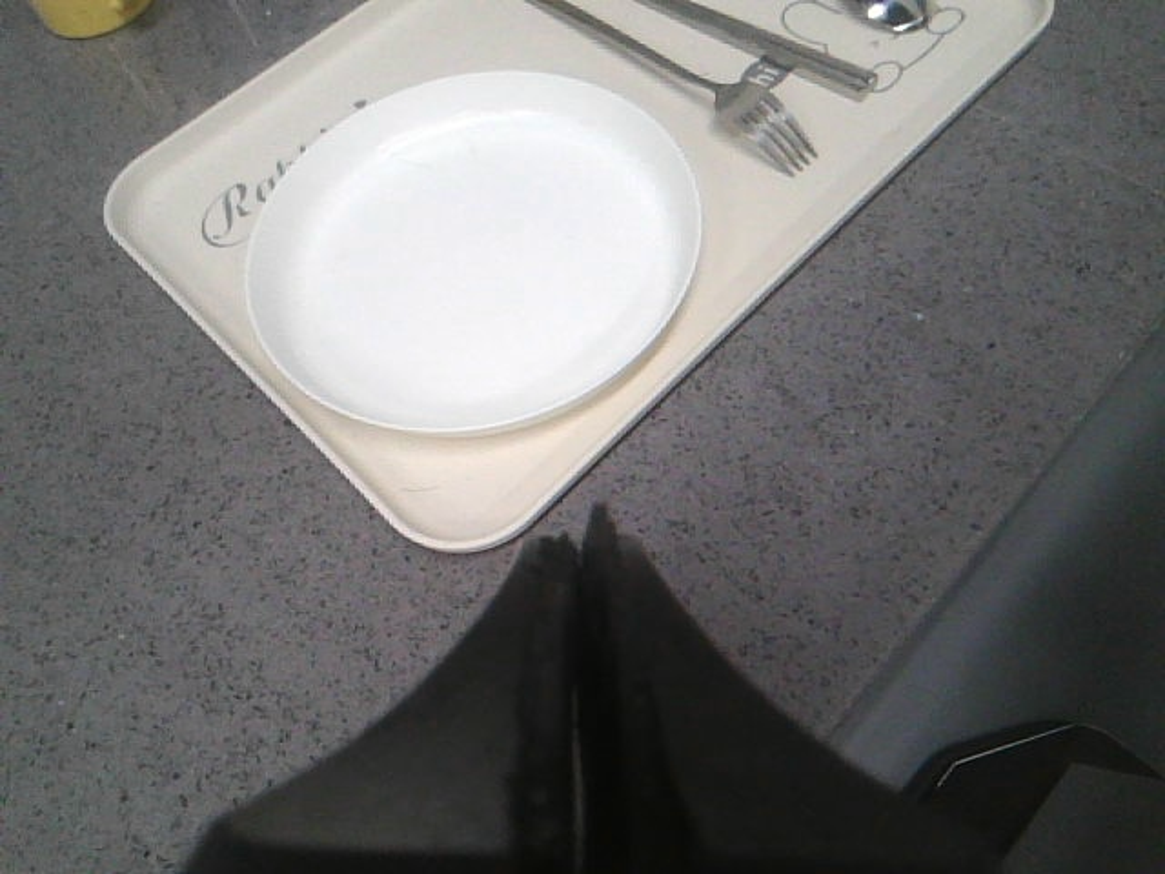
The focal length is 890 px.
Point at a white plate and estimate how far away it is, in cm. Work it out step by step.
Position in the image: (479, 246)
Edge pixels: (247, 291), (700, 215)
Size in pixels = sqrt((700 - 247)**2 + (291 - 215)**2) = 459 px
Physical size ~ 18.3 cm
Depth = focal length * physical size / size in pixels = 890 * 18.3 / 459 = 35.5 cm
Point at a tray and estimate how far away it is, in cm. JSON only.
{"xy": [184, 204], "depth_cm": 41.3}
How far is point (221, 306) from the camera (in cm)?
37.8
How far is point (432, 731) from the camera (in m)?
0.072
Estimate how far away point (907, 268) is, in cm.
34.9
